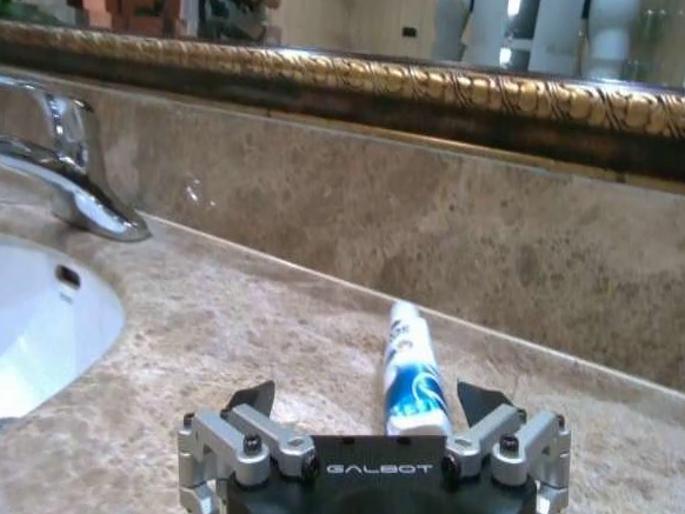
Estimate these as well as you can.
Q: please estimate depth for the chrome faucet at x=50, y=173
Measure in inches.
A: That's 17 inches.
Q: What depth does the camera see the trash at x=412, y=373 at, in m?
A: That's 0.23 metres.
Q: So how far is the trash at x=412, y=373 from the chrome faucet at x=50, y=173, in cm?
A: Somewhere around 43 centimetres.
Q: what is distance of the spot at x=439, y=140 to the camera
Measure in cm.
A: Roughly 37 centimetres from the viewpoint.
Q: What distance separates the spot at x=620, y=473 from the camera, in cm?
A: Looks like 24 centimetres.
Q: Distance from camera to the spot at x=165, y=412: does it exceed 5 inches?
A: Yes.
